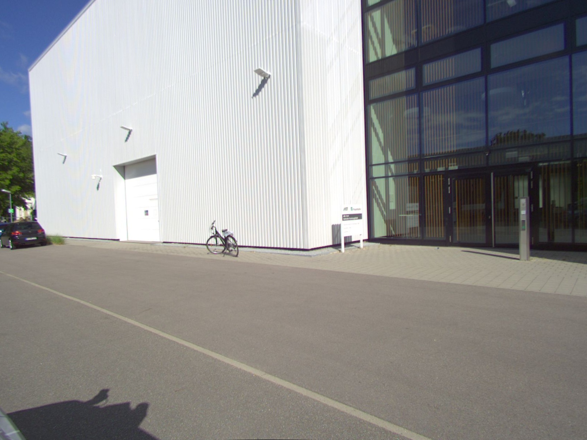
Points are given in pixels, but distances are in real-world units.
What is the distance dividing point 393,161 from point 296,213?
21.8 feet

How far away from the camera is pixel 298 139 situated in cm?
1188

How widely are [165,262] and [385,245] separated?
7.80 metres

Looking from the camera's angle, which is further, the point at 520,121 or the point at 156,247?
the point at 156,247

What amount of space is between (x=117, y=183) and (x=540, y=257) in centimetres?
2046

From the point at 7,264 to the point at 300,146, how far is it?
12.1 meters

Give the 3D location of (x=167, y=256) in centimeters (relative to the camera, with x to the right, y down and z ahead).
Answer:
(-455, 129, 1300)

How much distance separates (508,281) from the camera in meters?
6.80

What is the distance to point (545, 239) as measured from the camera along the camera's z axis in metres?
11.1

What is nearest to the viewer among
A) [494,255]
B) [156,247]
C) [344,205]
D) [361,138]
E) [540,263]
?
[540,263]

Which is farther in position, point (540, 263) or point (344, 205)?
point (344, 205)

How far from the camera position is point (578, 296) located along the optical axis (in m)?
5.73

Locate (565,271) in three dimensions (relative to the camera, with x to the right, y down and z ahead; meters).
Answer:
(5.39, 1.00, 7.61)

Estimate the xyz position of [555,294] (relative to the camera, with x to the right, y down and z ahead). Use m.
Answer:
(3.98, 1.11, 5.82)

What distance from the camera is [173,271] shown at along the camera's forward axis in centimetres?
969

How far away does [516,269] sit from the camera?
799 centimetres

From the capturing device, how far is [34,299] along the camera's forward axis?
7099mm

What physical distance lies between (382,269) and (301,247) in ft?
12.5

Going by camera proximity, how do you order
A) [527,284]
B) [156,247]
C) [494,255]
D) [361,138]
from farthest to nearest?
[156,247], [361,138], [494,255], [527,284]

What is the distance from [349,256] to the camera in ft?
35.8

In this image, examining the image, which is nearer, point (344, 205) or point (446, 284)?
point (446, 284)

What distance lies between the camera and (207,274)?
349 inches

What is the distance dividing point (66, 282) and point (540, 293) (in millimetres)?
10026
